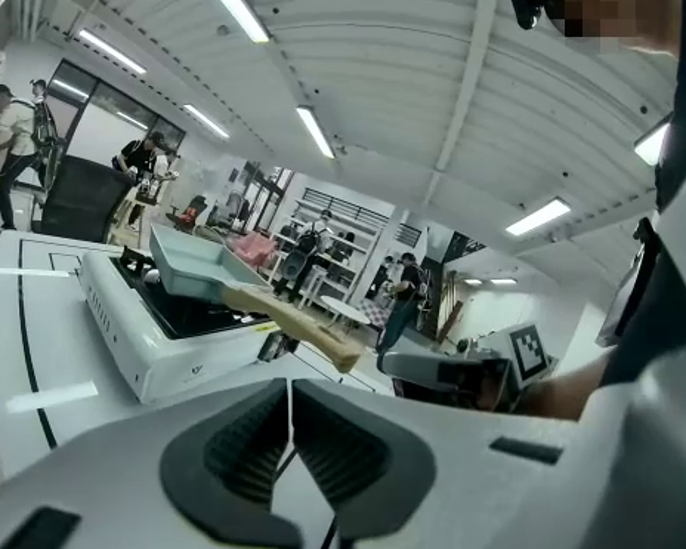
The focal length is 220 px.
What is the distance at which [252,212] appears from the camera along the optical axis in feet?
13.98

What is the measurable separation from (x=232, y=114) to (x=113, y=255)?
15.074 ft

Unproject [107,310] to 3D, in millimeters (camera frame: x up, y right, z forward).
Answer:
(-41, -256, 159)

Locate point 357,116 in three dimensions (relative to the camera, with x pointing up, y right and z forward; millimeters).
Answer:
(2064, 267, 2618)

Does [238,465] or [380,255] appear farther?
[380,255]

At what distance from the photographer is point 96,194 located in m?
0.74

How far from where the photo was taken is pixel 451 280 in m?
4.89

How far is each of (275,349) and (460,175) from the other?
3407 millimetres

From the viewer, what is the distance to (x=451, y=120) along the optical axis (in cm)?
206.7

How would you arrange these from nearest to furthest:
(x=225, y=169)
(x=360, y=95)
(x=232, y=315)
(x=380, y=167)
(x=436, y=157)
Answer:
(x=232, y=315), (x=360, y=95), (x=436, y=157), (x=380, y=167), (x=225, y=169)

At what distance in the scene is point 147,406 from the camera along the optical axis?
0.15 meters

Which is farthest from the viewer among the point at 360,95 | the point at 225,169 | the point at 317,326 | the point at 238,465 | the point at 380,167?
the point at 225,169

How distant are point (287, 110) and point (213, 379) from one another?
3799mm

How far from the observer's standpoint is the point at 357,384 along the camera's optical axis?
472 mm

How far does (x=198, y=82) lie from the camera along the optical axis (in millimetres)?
2468

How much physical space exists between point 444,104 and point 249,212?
3.80 m

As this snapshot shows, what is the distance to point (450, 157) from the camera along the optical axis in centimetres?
263.2

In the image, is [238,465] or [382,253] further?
[382,253]

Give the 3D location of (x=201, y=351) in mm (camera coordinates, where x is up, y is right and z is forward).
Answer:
(-82, -144, 194)

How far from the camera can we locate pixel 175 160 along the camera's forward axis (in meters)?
3.65

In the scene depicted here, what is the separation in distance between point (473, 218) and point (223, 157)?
17.092 feet

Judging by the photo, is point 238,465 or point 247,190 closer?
point 238,465

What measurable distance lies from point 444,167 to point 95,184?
362.2cm
